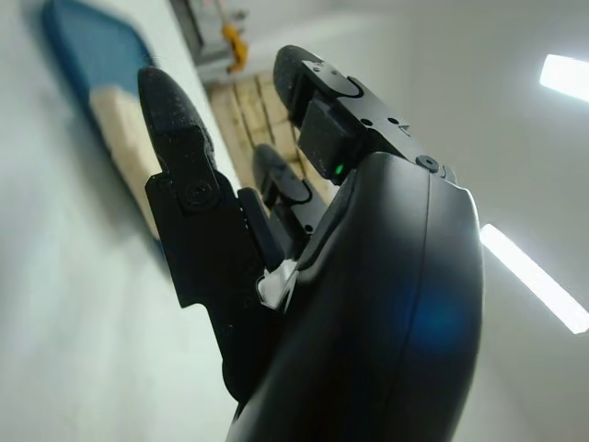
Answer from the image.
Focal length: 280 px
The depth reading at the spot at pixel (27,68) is 141 mm.
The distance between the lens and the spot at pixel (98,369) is 131 mm.
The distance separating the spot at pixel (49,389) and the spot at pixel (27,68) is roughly 155 mm.
